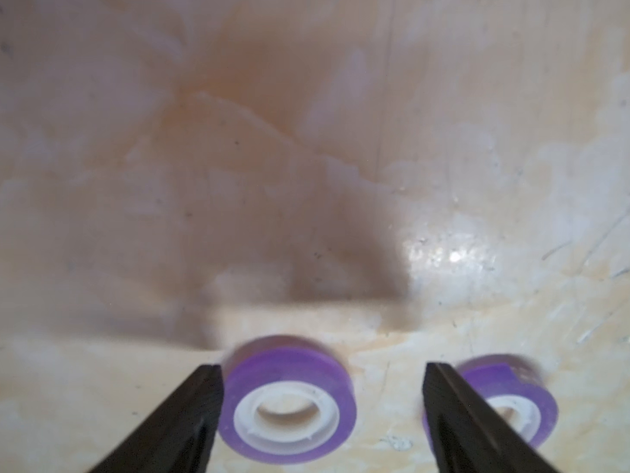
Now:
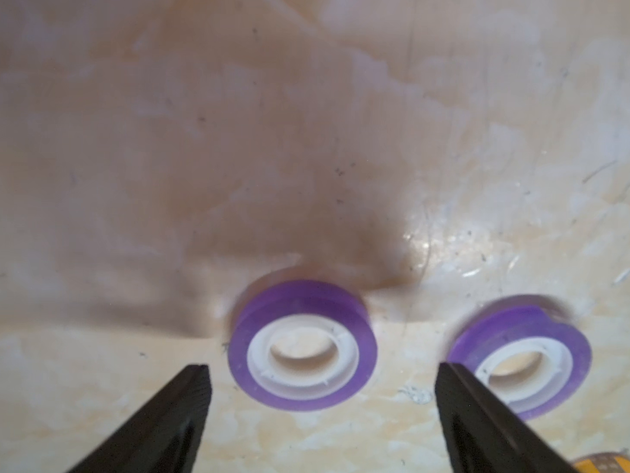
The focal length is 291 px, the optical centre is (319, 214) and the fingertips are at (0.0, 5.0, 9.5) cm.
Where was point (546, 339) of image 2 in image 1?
[515, 396]
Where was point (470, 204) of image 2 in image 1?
[439, 279]
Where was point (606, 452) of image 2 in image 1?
out of view
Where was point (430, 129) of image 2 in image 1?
[400, 219]
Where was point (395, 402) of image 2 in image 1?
[377, 449]
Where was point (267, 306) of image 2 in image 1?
[252, 373]
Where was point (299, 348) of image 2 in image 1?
[284, 405]
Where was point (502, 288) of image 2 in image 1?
[473, 349]
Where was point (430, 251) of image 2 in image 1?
[405, 319]
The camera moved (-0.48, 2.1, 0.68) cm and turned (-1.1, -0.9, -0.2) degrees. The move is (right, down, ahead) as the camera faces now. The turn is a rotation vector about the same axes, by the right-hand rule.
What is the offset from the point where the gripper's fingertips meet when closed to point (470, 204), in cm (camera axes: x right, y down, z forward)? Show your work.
Match in image 1: (439, 279)
Lens distortion: small
With the camera's turn undone = (439, 279) rotated by (1.1, 0.9, 0.2) degrees = (444, 274)
Disparity in y = 274 − 204 = 70 px
Pixels from centre = 274 − 214 = 60 px
Depth = (focal length × move down − pixels from centre × move ahead) ÷ disparity = (291 × 2.1 − 60 × 0.68) ÷ 70 = (611.1 − 40.8) ÷ 70 = 570.3 ÷ 70 = 8.1 cm
Right of the camera = (x − centre x) × depth ÷ focal length = (470 − 319) × 8.1 ÷ 291 = 4.2 cm
Down from the camera = (y − centre y) × depth ÷ focal length = (204 − 214) × 8.1 ÷ 291 = -0.3 cm
From the fingertips = (right, down, depth) − fingertips = (4.2, -0.3, 8.1) − (0.0, 5.0, 9.5) = (4.2, -5.3, -1.4) cm
Between the fingers? no
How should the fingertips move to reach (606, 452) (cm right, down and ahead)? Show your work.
Match in image 1: out of view, so can't triangulate
Depth ≈ 14.9 cm
Right of the camera ≈ 14.7 cm
Down from the camera ≈ 11.5 cm
From the fingertips = (right, down, depth) − fingertips = (14.7, 11.5, 14.9) − (0.0, 5.0, 9.5) = (14.7, 6.5, 5.4) cm
Between the fingers? no
